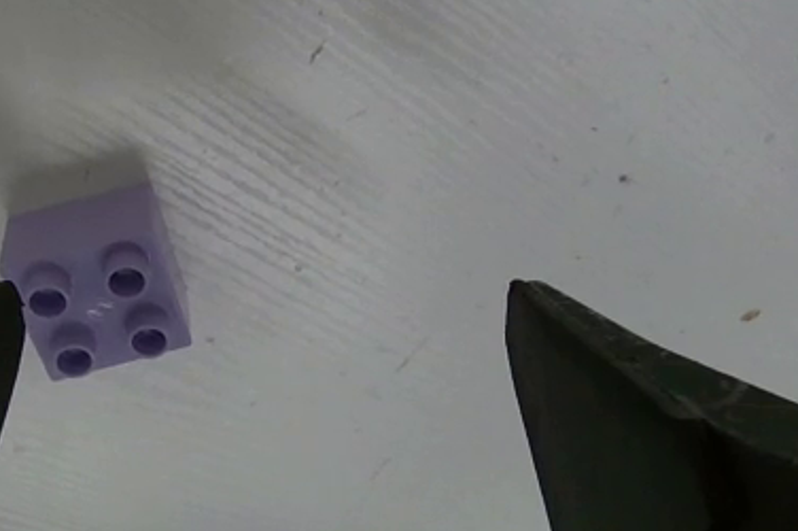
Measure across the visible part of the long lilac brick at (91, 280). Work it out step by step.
True size ≈ 3.5 cm
Endpoints: (72, 203), (112, 363)
Apparent size = √((112 - 72)² + (363 - 203)²) = 165 px
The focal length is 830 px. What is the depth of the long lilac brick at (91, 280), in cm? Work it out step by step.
Depth = focal length · true size / apparent size = 830 · 3.5 / 165 = 17.6 cm
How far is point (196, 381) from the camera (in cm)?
20.8
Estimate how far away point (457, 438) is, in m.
0.24
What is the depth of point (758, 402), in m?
0.09
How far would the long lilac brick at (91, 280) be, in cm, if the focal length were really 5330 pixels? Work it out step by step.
Depth = focal length · true size / apparent size = 5330 · 3.5 / 165 = 113.1 cm
